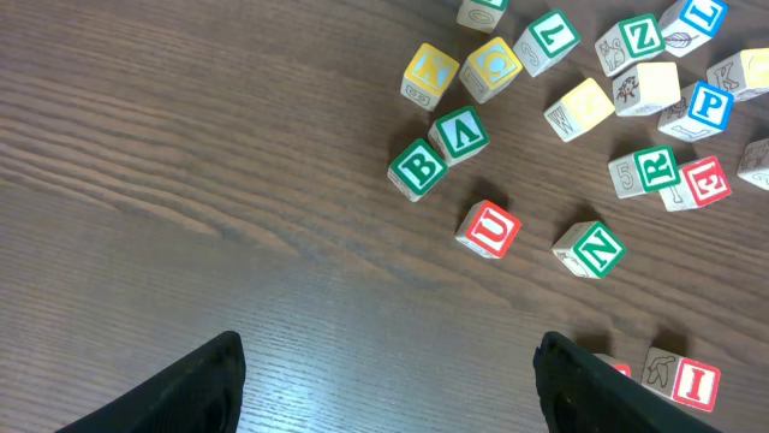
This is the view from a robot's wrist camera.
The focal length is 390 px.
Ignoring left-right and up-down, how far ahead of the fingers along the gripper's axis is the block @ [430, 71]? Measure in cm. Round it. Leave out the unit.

22

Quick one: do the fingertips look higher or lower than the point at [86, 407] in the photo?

higher

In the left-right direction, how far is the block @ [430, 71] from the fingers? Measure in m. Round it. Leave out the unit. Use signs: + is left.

-0.03

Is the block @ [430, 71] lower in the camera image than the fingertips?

no

